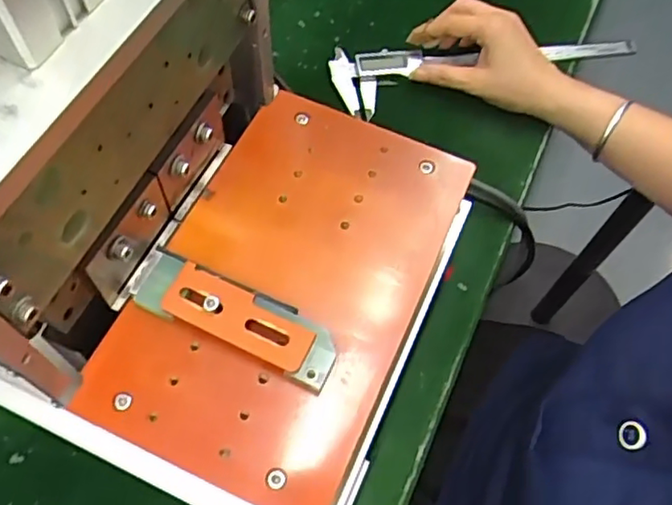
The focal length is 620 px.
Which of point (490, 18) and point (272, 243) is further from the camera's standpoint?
point (490, 18)

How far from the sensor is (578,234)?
108.2 cm

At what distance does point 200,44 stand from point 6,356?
0.553 feet

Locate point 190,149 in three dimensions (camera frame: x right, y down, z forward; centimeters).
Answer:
(-8.1, -5.7, 34.6)

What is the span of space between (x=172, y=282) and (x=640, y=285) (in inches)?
44.98

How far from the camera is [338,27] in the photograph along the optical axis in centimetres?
59.4

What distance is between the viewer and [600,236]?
3.305ft

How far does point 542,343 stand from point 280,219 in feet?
1.177

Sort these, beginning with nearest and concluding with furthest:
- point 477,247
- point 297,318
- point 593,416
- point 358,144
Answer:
point 593,416 → point 297,318 → point 358,144 → point 477,247

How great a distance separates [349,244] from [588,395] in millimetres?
148

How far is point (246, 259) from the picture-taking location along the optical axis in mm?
346

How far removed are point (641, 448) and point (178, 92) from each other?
262 mm

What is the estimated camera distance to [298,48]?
580mm

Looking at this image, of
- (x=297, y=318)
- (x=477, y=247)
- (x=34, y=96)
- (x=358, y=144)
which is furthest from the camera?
(x=477, y=247)

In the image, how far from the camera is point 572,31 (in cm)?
74.3

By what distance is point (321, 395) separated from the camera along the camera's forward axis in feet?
1.039

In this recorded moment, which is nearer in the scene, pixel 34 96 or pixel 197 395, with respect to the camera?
pixel 34 96

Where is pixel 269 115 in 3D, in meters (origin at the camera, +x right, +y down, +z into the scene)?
(-0.042, -0.087, 0.395)

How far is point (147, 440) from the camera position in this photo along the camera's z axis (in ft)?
0.996

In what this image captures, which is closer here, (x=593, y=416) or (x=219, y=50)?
(x=593, y=416)

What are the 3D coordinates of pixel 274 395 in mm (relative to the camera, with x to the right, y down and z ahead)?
(-31, 72, 315)

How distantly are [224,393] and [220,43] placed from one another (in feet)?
0.598

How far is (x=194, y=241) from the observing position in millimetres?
344
